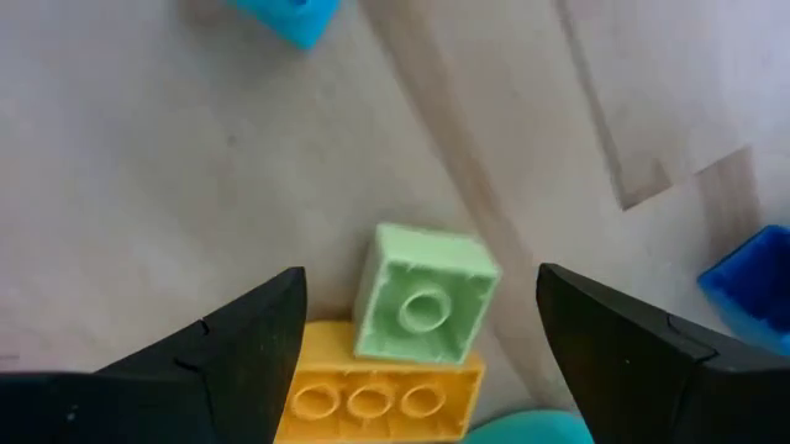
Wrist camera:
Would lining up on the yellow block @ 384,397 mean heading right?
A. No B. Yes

A

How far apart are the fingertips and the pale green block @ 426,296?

3 millimetres.

